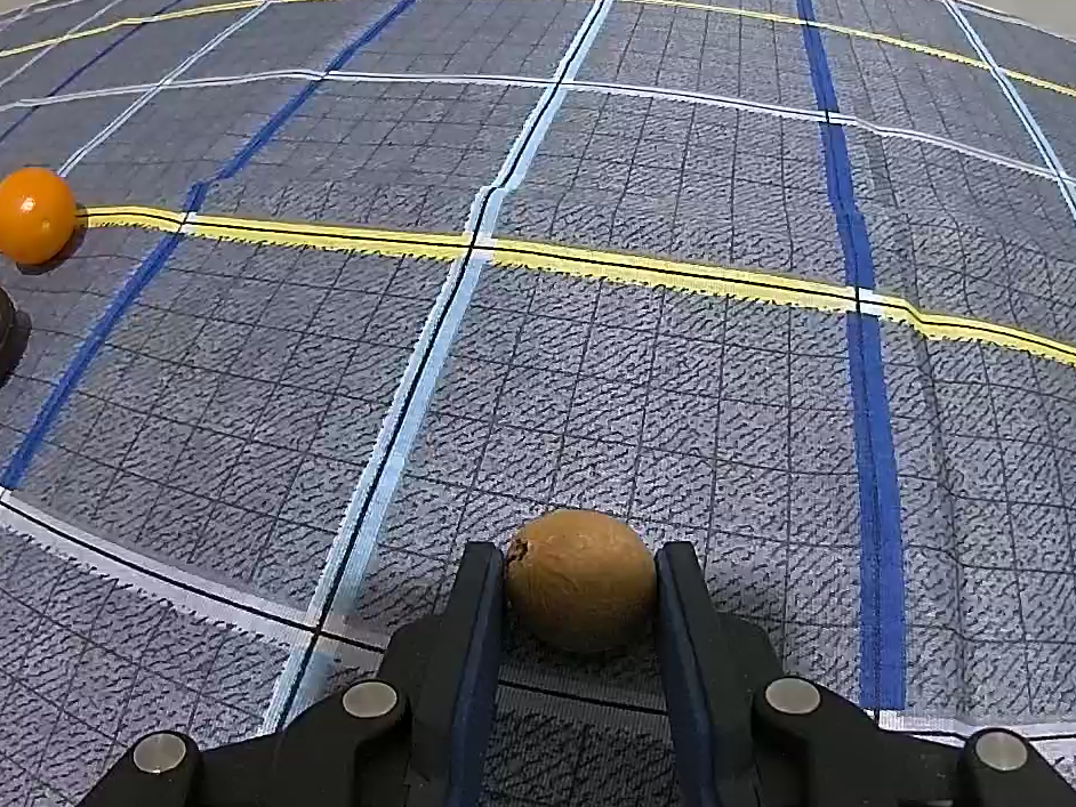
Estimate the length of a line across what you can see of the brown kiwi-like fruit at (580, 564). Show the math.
Real span ≈ 2.4 cm
Edge pixels: (580, 510), (580, 653)
Span in pixels = 653 − 510 = 143 px
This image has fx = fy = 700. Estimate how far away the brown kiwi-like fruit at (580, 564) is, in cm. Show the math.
Depth = focal length × real span ÷ span in pixels = 700 × 2.4 ÷ 143 = 11.7 cm
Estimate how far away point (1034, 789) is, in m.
0.056
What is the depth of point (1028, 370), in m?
0.159
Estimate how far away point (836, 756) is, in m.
0.066
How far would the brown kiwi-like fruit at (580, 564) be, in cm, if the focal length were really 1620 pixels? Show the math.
Depth = focal length × real span ÷ span in pixels = 1620 × 2.4 ÷ 143 = 27.2 cm
